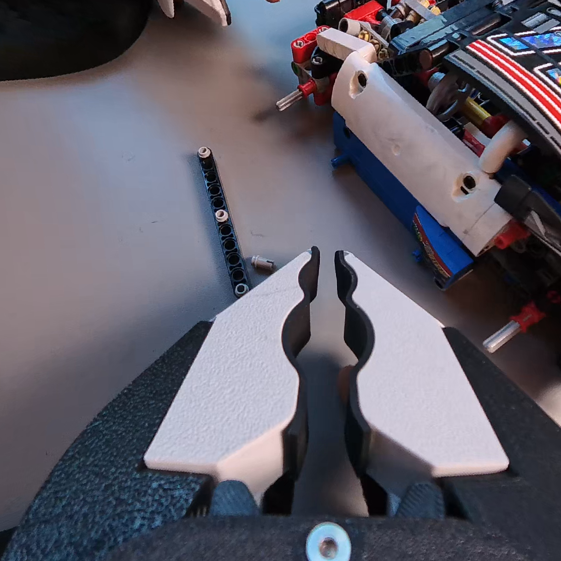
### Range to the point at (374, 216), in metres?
0.177 metres

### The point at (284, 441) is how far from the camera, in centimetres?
6.9 centimetres

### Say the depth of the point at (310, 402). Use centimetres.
14.9 centimetres

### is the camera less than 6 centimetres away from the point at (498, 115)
Nope

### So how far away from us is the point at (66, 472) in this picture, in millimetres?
67 millimetres

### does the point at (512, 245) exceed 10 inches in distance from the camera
Nope

